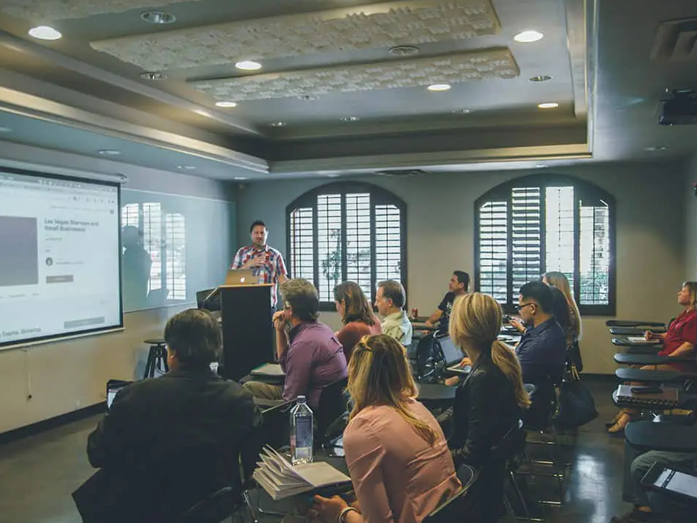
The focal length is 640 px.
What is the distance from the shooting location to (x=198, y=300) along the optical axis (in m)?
7.23

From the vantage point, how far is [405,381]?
2.24 m

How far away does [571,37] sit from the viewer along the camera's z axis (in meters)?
4.02

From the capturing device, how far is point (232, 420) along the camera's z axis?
245 centimetres

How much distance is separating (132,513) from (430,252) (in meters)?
6.35

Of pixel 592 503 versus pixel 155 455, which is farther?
pixel 592 503

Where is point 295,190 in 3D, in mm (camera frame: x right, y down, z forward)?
(-734, -988, 8947)

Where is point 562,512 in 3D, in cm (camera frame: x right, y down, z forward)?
(130, 152, 384)

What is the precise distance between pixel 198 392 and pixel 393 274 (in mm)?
6253

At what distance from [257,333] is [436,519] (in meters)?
3.78

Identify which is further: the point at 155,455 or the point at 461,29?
the point at 461,29

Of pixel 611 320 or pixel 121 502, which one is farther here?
pixel 611 320

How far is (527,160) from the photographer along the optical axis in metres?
7.03

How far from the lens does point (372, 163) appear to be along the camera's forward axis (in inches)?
296

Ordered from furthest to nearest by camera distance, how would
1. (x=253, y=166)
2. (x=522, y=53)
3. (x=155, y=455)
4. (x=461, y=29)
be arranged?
(x=253, y=166), (x=522, y=53), (x=461, y=29), (x=155, y=455)

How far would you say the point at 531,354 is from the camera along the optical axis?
4.11m

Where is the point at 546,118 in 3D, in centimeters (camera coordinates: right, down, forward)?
(211, -153, 676)

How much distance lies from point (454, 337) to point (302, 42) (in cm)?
197

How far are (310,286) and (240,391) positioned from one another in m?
1.46

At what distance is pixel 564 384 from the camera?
4512 mm

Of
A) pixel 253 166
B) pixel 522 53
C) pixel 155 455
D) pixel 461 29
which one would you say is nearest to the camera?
pixel 155 455

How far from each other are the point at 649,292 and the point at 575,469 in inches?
143

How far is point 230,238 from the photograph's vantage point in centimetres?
901
